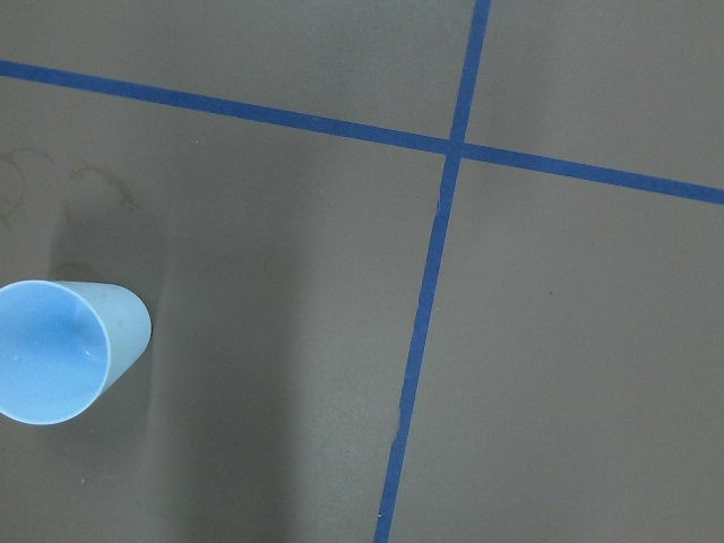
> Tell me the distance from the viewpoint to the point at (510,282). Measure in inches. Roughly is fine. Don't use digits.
Fourteen inches
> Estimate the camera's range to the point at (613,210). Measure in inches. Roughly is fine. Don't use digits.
Fourteen inches
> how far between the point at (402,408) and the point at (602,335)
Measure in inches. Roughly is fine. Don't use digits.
Six inches
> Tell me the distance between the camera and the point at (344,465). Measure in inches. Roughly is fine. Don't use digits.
Fourteen inches
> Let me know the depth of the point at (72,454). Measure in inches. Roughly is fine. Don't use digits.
Fourteen inches
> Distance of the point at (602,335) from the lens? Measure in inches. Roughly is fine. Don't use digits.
Fourteen inches
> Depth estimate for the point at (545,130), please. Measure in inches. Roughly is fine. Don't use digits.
Fourteen inches
